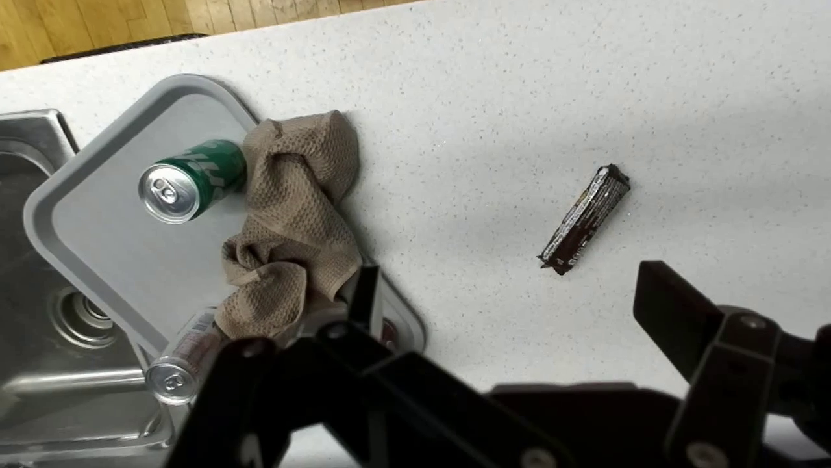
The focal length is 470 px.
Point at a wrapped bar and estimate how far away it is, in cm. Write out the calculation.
Position in the image: (585, 220)
Edge pixels: (549, 267), (620, 171)
Apparent size = √((620 - 549)² + (267 - 171)²) = 119 px
Real size ≈ 12.2 cm
Depth = focal length · real size / apparent size = 470 · 12.2 / 119 = 48.2 cm
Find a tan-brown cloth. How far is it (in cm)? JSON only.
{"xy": [295, 201], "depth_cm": 45.2}
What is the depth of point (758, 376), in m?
0.086
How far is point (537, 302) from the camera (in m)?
0.552
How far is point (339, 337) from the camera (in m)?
0.108
